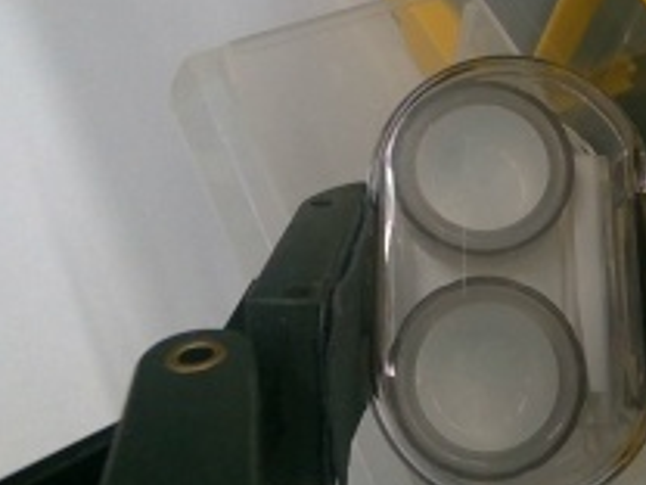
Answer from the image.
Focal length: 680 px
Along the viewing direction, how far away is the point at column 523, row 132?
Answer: 8.8 cm
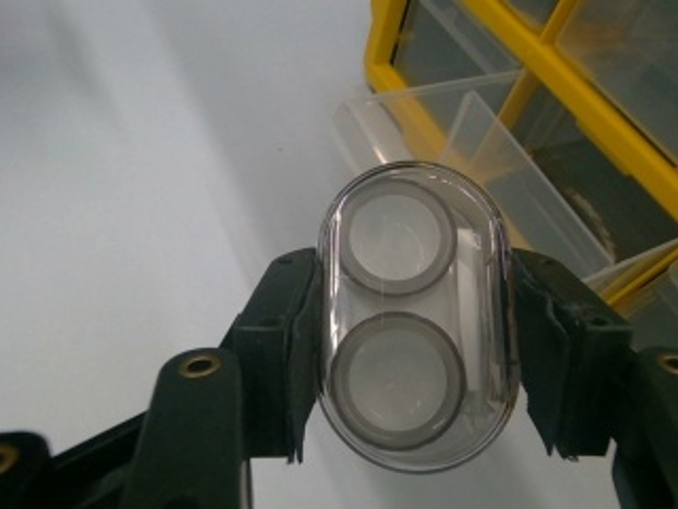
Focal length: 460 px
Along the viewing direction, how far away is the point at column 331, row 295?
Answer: 9.1 cm
